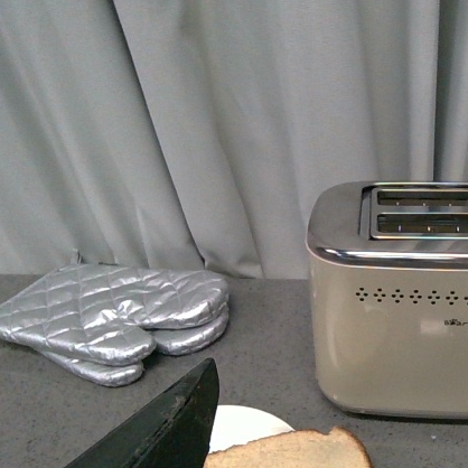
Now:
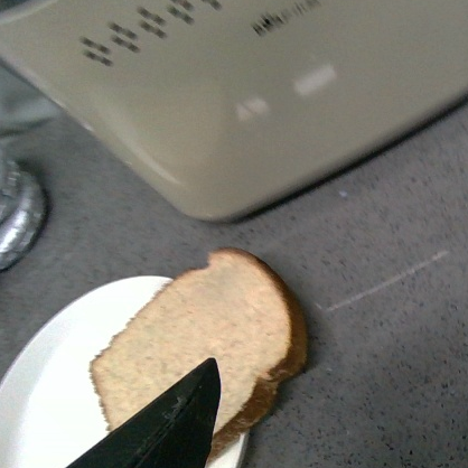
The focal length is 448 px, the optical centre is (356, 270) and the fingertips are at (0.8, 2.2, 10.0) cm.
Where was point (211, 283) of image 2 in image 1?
[324, 447]
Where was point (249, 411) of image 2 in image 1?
out of view
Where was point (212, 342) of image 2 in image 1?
out of view
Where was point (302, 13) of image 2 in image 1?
out of view
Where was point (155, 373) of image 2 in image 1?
out of view
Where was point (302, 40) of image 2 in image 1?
[463, 337]
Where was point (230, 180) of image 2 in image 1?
[367, 386]
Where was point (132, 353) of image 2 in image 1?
[241, 465]
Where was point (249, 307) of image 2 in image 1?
out of view
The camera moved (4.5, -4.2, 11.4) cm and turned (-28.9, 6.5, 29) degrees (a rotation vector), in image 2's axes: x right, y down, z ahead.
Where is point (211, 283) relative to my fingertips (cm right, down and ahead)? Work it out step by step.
Match in image 1: (324, 447)
Lens distortion: small
With the camera's turn undone = (324, 447) rotated by (28.9, -6.5, -29) degrees = (307, 228)
Shift in x = 307 - 211 = 96 px
Pixels from centre = 307 - 356 = -49 px
Depth = (focal length · move right - pixels from centre · move ahead) / shift = (448 · 4.5 - (-49) · 11.4) / 96 = (2016 - (-558.6)) / 96 = 2574.6 / 96 = 26.8 cm
Right of the camera = (x - centre x) · depth / focal length = (211 - 356) · 26.8 / 448 = -8.7 cm
Down from the camera = (y - centre y) · depth / focal length = (283 - 270) · 26.8 / 448 = 0.8 cm
Offset = (right, down, depth) - fingertips = (-8.7, 0.8, 26.8) - (0.8, 2.2, 10.0) = (-9.5, -1.4, 16.8) cm
Between the fingers? no
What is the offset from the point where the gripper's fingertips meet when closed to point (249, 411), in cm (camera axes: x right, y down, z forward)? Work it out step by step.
Match in image 1: out of view, so can't triangulate
Estimated depth ≈ 22.6 cm
Right of the camera = (x - centre x) · depth / focal length = (249 - 356) · 22.6 / 448 = -5.4 cm
Down from the camera = (y - centre y) · depth / focal length = (411 - 270) · 22.6 / 448 = 7.1 cm
Offset = (right, down, depth) - fingertips = (-5.4, 7.1, 22.6) - (0.8, 2.2, 10.0) = (-6.2, 4.9, 12.6) cm
Between the fingers? no
